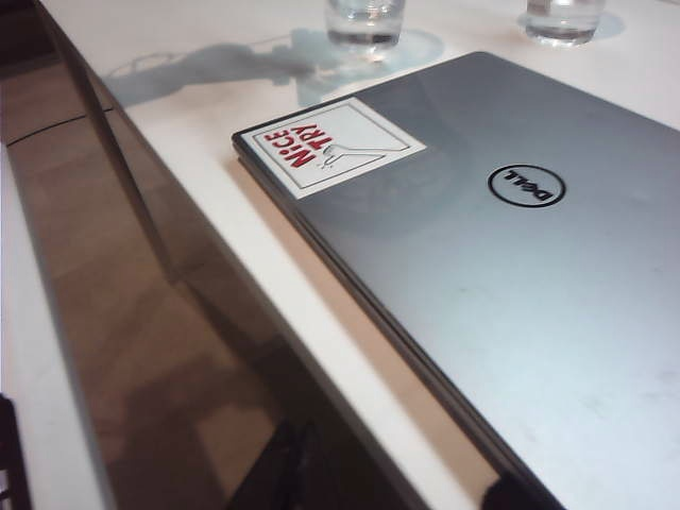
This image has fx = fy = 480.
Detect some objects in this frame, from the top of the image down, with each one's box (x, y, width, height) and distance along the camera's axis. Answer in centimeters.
clear drinking glass: [526, 0, 79, 47], 44.6 cm
clear drinking glass: [325, 0, 80, 57], 38.6 cm
silver Dell laptop: [234, 53, 446, 457], 23.7 cm

